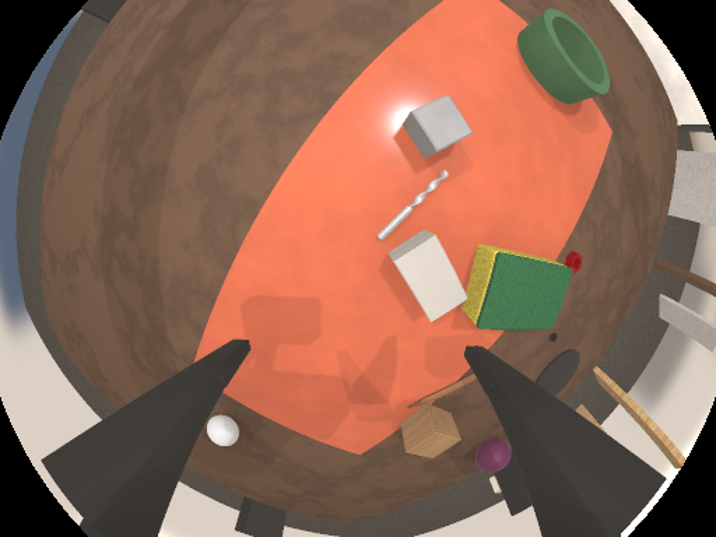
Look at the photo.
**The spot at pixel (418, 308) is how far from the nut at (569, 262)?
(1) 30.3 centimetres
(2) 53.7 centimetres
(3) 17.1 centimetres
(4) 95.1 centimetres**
3

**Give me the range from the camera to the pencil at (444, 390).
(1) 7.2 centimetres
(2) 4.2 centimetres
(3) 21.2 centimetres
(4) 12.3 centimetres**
3

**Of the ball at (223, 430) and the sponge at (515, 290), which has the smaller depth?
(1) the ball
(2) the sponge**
2

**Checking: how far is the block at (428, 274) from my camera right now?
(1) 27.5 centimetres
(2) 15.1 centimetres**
2

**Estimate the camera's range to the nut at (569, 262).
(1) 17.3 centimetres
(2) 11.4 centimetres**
1

